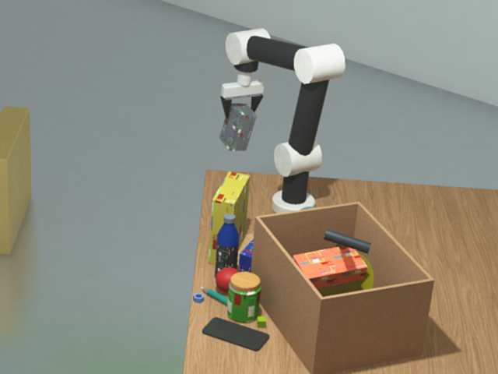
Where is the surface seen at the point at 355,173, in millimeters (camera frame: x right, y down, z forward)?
(477, -61, 5453)

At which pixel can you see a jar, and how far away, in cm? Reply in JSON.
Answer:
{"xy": [243, 297], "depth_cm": 306.0}

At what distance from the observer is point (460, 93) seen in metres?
6.32

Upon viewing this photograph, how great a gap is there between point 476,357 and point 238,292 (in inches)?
24.12

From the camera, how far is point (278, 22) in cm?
683.1

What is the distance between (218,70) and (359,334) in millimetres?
3630

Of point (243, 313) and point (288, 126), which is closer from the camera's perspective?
point (243, 313)

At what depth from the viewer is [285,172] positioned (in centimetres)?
354.1

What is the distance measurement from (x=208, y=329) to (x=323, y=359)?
31.6 cm

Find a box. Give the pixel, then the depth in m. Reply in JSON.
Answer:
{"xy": [231, 204], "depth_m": 3.238}

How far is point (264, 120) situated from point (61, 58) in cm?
122.5

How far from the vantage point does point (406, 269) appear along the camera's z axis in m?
3.03

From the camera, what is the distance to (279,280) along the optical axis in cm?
303.7

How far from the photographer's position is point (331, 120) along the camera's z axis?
5.93 m

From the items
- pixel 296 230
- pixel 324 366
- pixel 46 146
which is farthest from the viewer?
pixel 46 146

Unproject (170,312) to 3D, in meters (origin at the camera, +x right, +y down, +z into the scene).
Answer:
(-0.281, 0.448, 4.388)

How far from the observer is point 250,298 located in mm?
3065

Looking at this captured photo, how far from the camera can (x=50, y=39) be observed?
21.699 ft

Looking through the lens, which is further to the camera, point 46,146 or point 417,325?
point 46,146
